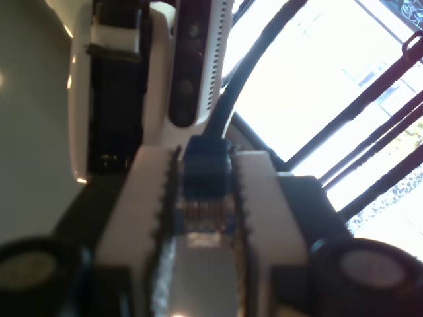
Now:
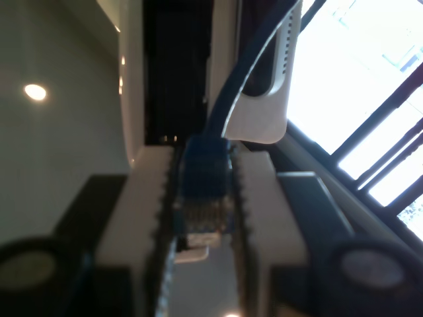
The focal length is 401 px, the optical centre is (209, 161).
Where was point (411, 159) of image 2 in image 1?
[362, 169]
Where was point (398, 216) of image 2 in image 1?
[346, 223]
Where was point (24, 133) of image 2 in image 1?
out of view
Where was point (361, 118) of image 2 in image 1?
[318, 128]
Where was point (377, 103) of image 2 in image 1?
[334, 114]
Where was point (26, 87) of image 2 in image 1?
out of view
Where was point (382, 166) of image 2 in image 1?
[334, 174]
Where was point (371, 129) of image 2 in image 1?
[326, 138]
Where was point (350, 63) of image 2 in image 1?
[311, 74]
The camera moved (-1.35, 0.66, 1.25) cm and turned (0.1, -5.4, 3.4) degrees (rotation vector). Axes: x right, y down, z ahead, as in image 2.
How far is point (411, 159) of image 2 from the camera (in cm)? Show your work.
Match in image 1: (362, 169)
Lens distortion: small
With the camera's turn undone = (362, 169) rotated by (-0.1, 5.4, -3.4) degrees = (407, 159)
Shift in x = 407 - 411 = -4 px, too small to triangulate
Depth ~ 246.5 cm
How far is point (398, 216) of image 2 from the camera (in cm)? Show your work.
Match in image 1: (346, 223)
Lens distortion: small
With the camera's turn undone = (346, 223) rotated by (-0.1, 5.4, -3.4) degrees = (393, 216)
Shift in x = 393 - 398 = -5 px, too small to triangulate
Depth ~ 257.0 cm
